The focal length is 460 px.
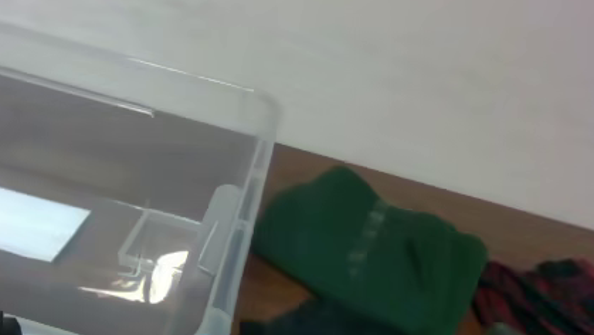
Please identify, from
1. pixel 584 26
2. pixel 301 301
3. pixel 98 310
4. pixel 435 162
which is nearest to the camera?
pixel 98 310

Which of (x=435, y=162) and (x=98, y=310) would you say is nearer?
(x=98, y=310)

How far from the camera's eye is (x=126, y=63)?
36.0 centimetres

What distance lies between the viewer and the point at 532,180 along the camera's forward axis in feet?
2.050

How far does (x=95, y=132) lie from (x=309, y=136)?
302mm

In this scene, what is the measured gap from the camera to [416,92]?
1.913ft

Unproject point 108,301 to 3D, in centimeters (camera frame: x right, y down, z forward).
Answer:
(-12.7, 9.0, 29.5)

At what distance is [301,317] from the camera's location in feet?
0.990

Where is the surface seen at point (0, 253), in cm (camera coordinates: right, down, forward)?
(-21.0, 6.1, 30.3)

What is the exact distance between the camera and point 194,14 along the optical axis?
55.2 centimetres

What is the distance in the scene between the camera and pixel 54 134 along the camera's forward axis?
0.376 metres

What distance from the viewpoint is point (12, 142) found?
37.7 cm

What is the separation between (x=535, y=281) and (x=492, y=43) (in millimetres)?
278

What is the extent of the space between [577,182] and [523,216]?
0.257 feet

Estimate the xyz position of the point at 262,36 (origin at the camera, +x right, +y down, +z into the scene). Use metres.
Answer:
(-0.042, -0.157, 0.560)

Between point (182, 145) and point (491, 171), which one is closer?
point (182, 145)

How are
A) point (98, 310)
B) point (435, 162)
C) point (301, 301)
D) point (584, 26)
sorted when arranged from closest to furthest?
point (98, 310), point (301, 301), point (584, 26), point (435, 162)

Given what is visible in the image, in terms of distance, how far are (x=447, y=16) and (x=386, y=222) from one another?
280 millimetres

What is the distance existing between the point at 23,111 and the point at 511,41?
1.689ft

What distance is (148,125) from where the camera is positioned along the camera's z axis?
1.232 feet

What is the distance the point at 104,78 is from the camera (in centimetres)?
36.4

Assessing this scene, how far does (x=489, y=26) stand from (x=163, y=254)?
43.8cm

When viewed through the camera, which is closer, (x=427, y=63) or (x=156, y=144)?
(x=156, y=144)
